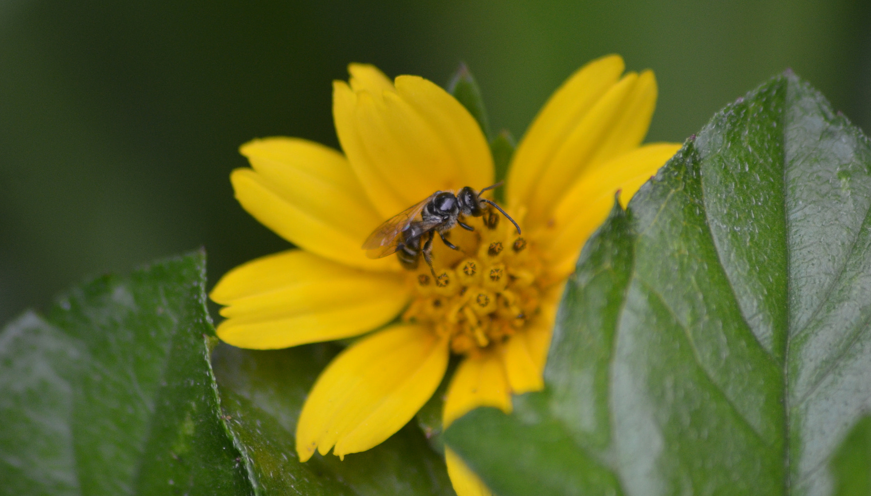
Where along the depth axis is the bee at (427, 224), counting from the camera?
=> 68 millimeters
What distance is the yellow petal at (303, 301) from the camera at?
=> 67 millimeters
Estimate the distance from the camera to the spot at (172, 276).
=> 63 millimeters
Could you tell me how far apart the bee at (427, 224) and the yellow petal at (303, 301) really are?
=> 9 millimeters
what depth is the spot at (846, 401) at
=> 52 millimeters
